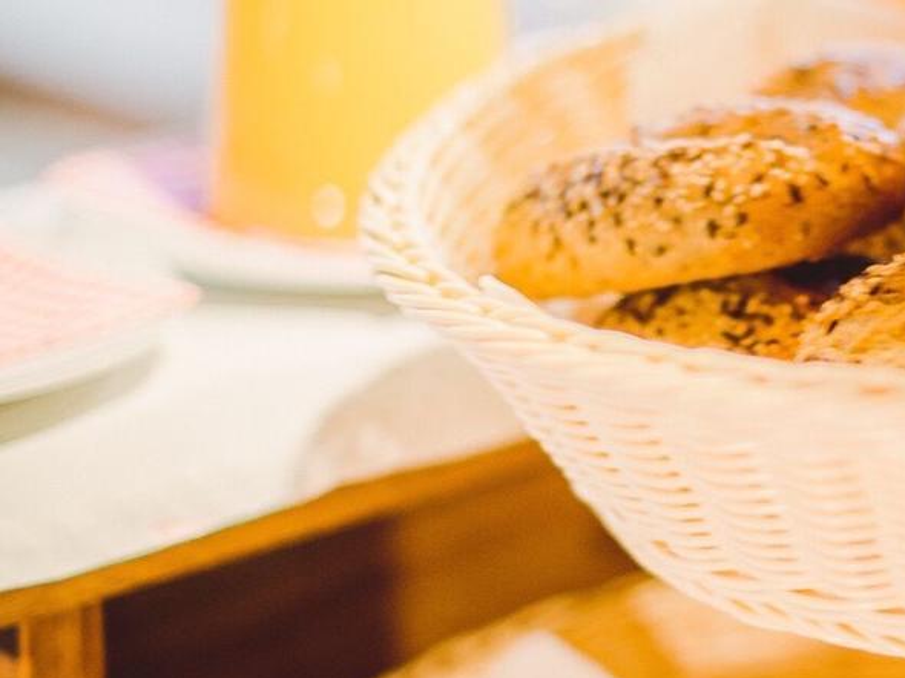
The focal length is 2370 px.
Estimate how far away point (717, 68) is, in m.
0.87
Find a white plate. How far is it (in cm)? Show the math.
Pixel: (194, 235)
Endpoints: (59, 161), (375, 290)
Span in the image = sqrt((375 - 59)**2 + (290 - 161)**2) = 341 px
Actual span ~ 12.2 cm
Depth = focal length * actual span / span in the image = 2370 * 12.2 / 341 = 84.8 cm
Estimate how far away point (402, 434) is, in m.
0.73
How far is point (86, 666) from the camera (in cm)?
69.2
